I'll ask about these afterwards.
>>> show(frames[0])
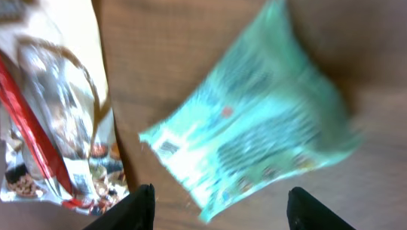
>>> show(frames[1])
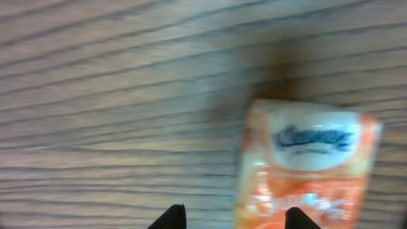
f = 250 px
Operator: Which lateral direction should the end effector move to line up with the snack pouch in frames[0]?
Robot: left
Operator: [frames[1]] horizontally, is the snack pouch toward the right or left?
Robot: right
